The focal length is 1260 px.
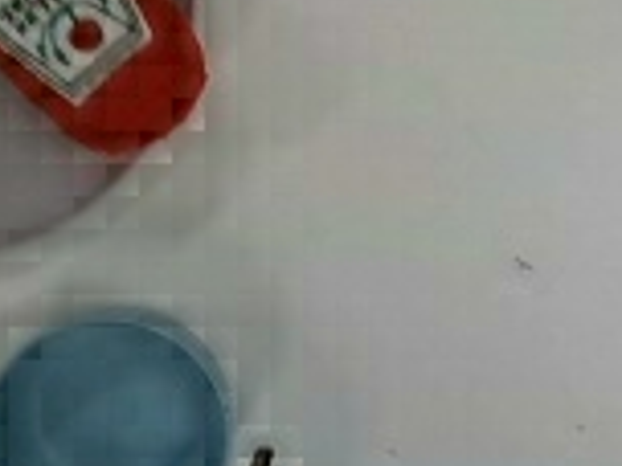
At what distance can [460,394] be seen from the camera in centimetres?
54.1

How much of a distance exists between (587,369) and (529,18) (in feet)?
0.503

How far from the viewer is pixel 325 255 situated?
0.538m

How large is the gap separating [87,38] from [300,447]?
19.0cm

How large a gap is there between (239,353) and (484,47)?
0.551 ft

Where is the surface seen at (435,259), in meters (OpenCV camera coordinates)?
(0.053, 0.011, 0.539)

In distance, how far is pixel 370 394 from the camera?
1.763ft

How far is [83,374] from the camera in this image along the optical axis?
20.45 inches

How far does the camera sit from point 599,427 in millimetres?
539

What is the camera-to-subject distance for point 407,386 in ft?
1.766

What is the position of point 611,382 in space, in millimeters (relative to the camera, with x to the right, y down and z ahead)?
(130, 65, 541)

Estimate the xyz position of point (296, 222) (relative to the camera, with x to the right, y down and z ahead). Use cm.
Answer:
(-0.6, -0.4, 53.8)

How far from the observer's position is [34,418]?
517mm

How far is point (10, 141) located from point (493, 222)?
0.203 metres

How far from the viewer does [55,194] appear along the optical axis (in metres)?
0.510

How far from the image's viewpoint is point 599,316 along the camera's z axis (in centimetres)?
54.3

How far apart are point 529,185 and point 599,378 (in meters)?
0.089

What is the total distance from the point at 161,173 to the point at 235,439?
0.117 m
